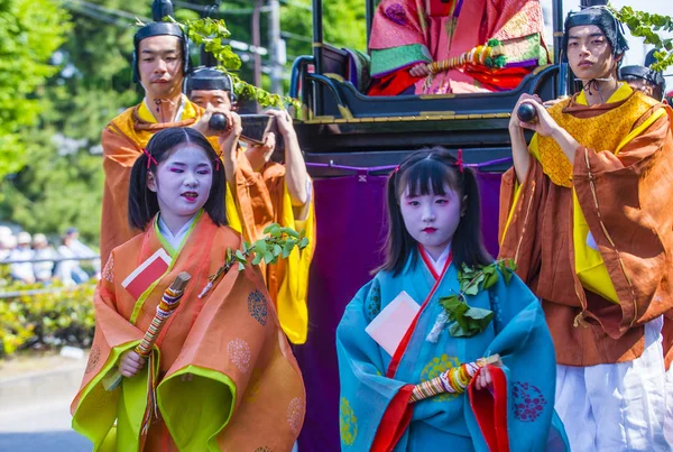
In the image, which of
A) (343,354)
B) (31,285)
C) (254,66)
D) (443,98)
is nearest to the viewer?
(343,354)

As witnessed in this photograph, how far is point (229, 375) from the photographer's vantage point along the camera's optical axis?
6974 millimetres

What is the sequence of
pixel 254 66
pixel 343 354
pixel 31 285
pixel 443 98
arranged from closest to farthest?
1. pixel 343 354
2. pixel 443 98
3. pixel 31 285
4. pixel 254 66

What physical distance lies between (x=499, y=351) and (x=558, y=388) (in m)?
2.15

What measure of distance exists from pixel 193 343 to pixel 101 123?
4343cm

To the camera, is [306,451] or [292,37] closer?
[306,451]

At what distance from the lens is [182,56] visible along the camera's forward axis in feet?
32.0

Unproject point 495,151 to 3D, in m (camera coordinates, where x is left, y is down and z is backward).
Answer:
(-0.83, -0.39, -10.28)

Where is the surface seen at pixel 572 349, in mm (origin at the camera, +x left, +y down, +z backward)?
(-1017, 532, -8424)

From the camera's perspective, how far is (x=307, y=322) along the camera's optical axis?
10769mm

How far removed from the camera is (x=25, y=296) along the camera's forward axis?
64.0 feet

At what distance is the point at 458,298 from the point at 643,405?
6.30ft

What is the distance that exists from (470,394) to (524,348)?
0.96 ft

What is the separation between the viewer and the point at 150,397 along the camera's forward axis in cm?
706

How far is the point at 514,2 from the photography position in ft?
37.2

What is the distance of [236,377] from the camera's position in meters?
7.01

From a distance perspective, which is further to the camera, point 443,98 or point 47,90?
point 47,90

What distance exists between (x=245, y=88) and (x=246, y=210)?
3.13 feet

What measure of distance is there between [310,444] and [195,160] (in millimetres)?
3561

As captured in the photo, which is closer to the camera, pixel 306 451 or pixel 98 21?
pixel 306 451

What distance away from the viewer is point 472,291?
261 inches

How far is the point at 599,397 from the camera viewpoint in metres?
8.29

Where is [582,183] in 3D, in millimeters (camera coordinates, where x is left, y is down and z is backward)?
(-1004, -174, -7971)
